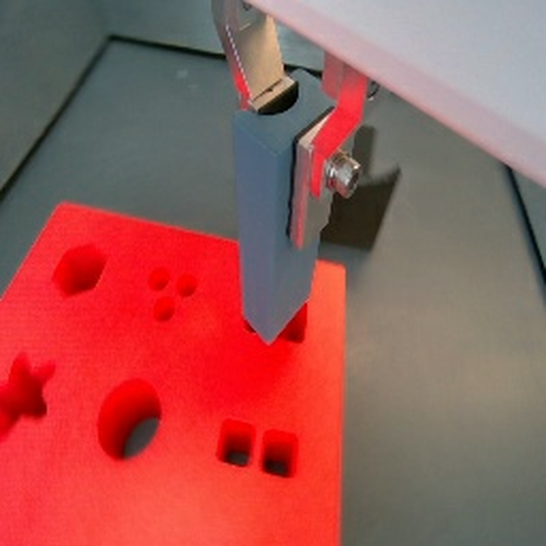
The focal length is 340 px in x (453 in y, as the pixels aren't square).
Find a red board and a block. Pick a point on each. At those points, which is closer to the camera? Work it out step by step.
Red board: pixel (111, 323), depth: about 21.8 cm
Block: pixel (278, 276), depth: about 15.5 cm
Depths: 15.5 < 21.8
Closer: block
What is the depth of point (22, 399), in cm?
20.7
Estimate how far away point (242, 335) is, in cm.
22.0
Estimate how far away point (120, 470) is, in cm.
17.8
